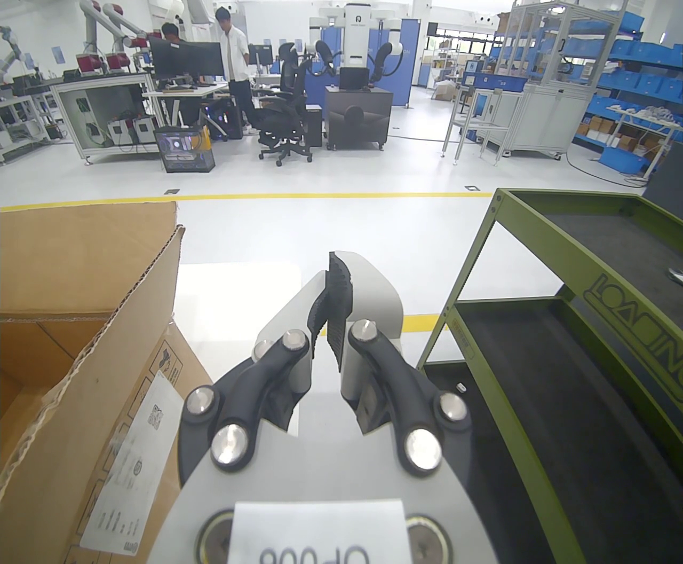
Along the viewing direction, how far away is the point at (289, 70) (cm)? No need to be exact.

247 centimetres

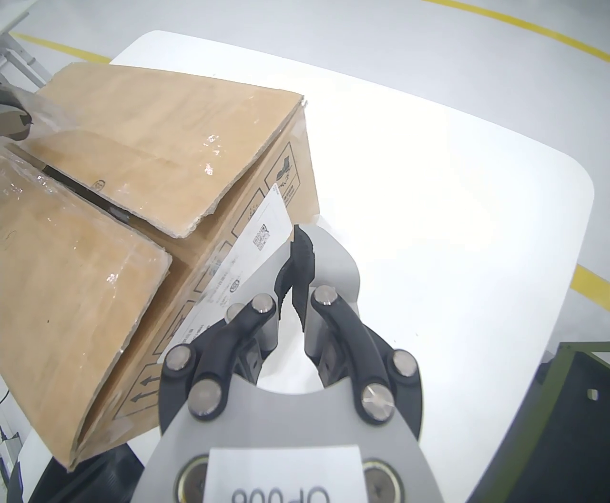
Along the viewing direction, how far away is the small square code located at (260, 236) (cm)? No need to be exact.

17 centimetres

